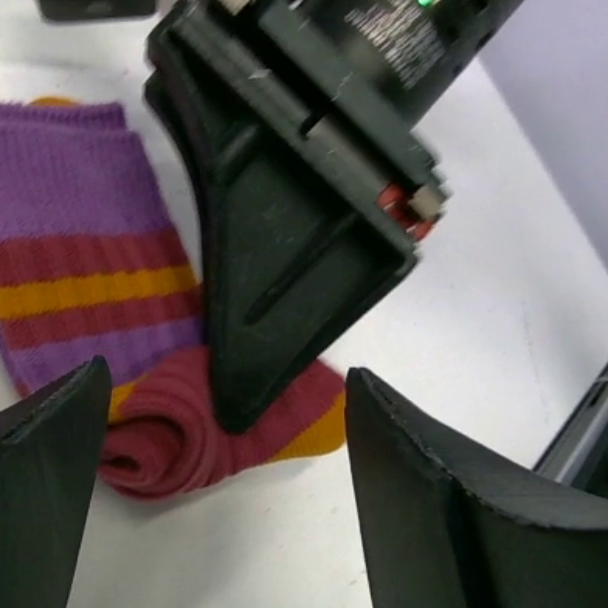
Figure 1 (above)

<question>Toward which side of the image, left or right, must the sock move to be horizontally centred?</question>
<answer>right</answer>
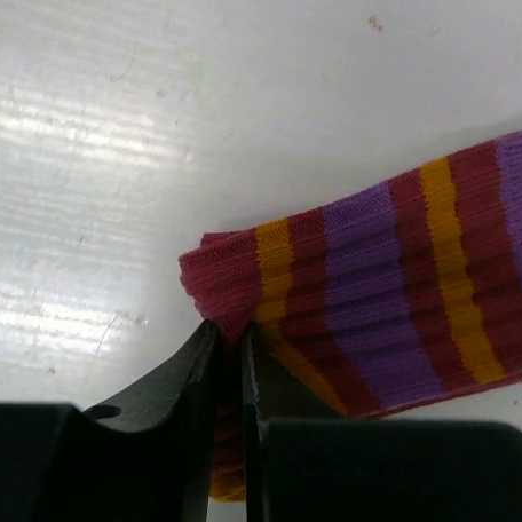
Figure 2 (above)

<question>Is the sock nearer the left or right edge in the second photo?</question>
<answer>right</answer>
